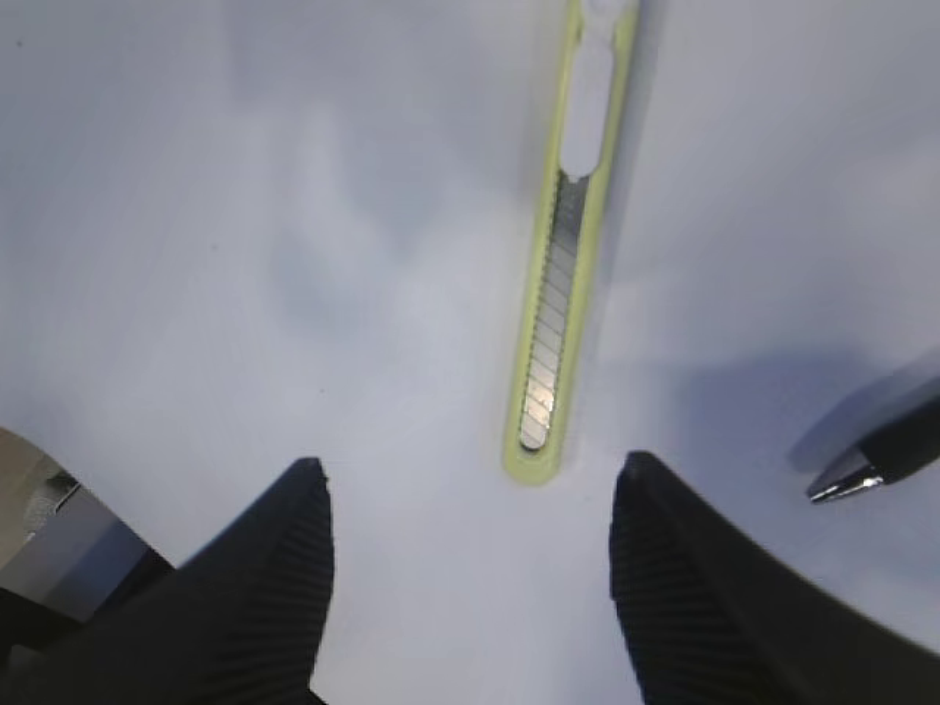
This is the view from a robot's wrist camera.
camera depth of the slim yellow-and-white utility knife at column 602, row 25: 15.1 centimeters
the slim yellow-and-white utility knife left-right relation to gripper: Right
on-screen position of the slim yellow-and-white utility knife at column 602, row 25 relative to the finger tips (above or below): Above
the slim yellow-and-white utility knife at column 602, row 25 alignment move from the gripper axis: 3.0 centimeters right / 6.7 centimeters up
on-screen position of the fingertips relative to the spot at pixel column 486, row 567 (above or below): Above
